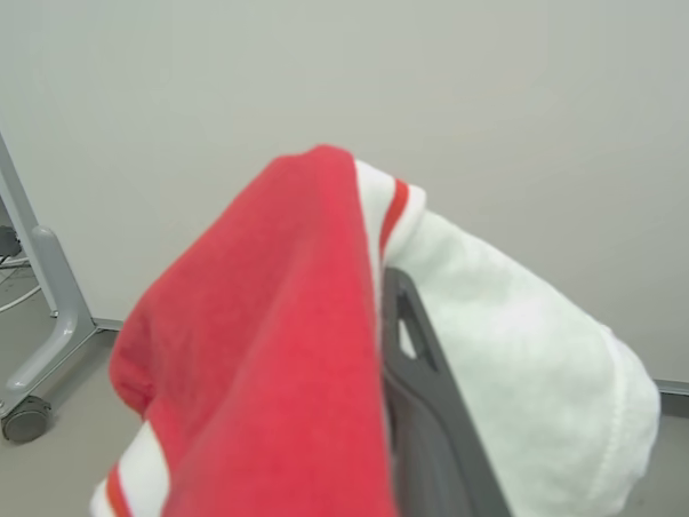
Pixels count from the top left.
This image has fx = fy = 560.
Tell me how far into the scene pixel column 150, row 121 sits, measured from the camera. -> about 66.9 centimeters
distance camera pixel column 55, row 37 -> about 64.4 centimeters
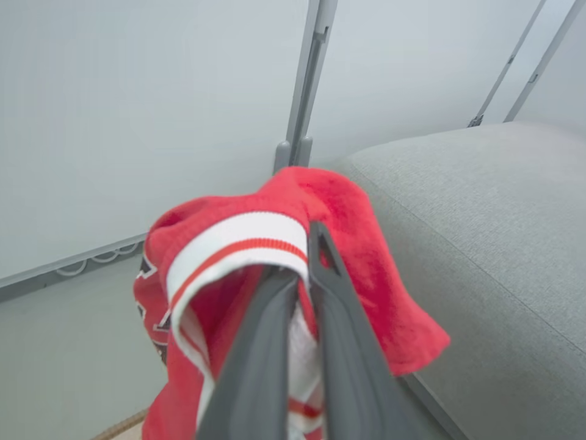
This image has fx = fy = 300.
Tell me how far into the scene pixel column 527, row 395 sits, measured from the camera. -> about 32.9 centimeters
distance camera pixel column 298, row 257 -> about 8.4 centimeters
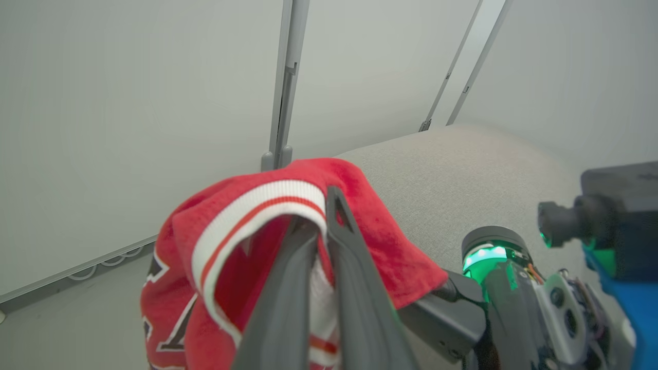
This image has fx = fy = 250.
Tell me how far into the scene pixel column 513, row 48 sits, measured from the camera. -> about 112.5 centimeters
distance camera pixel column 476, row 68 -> about 127.5 centimeters
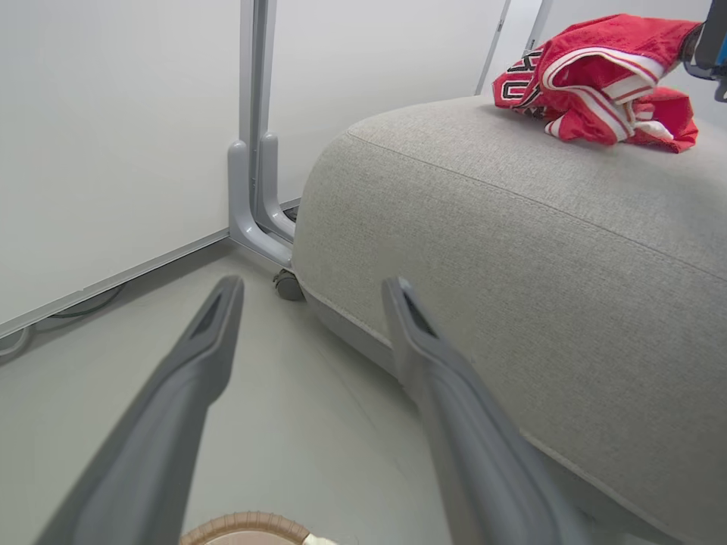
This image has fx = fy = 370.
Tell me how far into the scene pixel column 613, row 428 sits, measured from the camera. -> about 33.3 centimeters
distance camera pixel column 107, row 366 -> about 48.4 centimeters
